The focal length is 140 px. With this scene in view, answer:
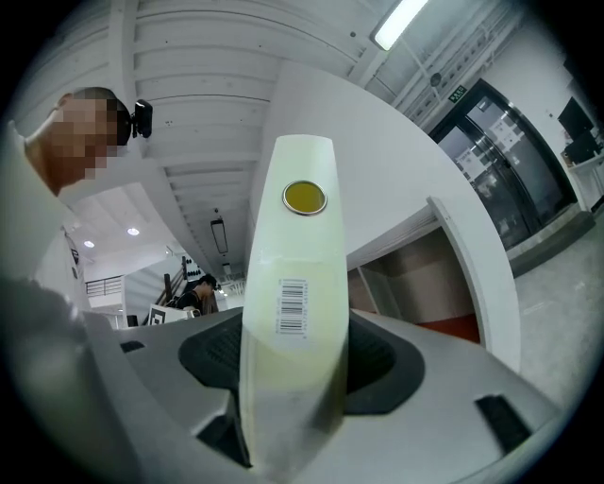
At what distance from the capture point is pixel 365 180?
472mm

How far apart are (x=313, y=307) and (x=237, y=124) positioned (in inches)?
69.06

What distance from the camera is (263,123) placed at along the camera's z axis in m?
1.247

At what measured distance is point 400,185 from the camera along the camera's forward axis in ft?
1.213

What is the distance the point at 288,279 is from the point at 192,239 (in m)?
3.272

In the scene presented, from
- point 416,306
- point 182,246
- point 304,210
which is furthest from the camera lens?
point 182,246

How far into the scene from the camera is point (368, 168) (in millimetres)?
450

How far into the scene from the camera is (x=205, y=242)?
9.474 feet

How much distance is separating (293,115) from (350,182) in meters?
0.704

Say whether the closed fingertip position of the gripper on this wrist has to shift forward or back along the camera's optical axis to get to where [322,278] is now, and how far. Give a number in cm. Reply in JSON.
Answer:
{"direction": "back", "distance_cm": 2.4}

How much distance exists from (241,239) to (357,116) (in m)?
3.414

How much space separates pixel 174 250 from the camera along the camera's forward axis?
19.991 feet

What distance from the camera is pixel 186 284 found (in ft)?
16.821

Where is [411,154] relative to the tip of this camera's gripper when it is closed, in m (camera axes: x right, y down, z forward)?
(0.323, -0.296, 0.209)

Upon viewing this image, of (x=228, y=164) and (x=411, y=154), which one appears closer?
(x=411, y=154)

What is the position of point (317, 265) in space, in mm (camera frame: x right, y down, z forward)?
(9, 16, 85)

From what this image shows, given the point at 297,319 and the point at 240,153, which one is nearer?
the point at 297,319

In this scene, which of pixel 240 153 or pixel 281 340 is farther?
pixel 240 153

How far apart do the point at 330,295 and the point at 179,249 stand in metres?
8.762

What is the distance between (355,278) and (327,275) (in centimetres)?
58.3

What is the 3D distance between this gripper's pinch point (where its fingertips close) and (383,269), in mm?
447

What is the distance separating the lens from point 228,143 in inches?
50.67

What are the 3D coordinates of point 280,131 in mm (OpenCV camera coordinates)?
(-170, -844, 966)

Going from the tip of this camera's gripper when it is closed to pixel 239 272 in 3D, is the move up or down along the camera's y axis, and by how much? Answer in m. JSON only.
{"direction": "down", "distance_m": 1.330}

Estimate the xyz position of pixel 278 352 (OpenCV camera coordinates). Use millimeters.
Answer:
(-13, 62, 65)

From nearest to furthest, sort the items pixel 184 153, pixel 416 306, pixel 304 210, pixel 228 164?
pixel 304 210, pixel 416 306, pixel 184 153, pixel 228 164

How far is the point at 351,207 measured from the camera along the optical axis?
557mm
